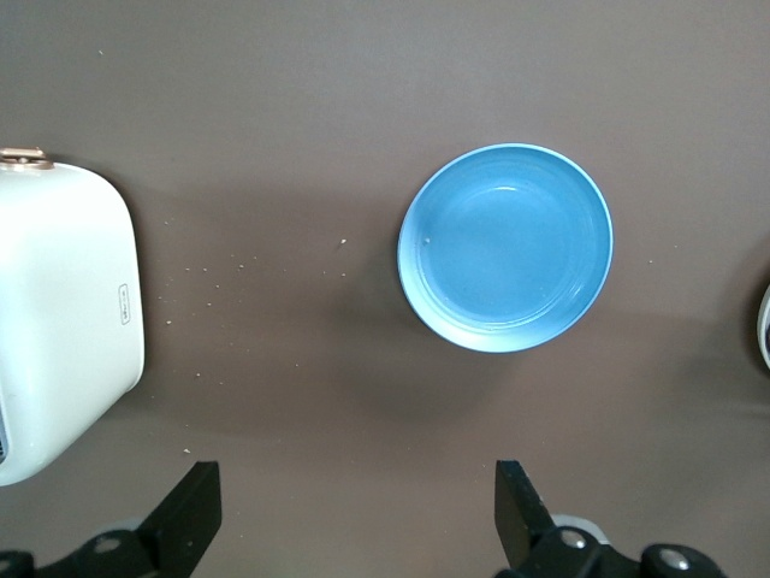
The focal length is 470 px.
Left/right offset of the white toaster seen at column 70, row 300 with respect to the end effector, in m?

Roughly 0.228 metres left for the white toaster seen at column 70, row 300.

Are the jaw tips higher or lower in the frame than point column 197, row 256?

The jaw tips are lower in the frame.

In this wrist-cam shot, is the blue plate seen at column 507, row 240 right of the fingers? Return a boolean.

true

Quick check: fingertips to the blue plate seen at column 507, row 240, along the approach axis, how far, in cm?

About 29.0 centimetres along the axis.

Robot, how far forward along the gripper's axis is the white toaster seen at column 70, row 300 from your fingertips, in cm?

That'd be 18.5 centimetres.

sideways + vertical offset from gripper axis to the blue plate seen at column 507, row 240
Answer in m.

The sideways and vertical offset from the gripper's axis to the blue plate seen at column 507, row 240 is 0.122 metres right and 0.089 metres up.

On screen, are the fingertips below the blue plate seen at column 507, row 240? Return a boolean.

True.

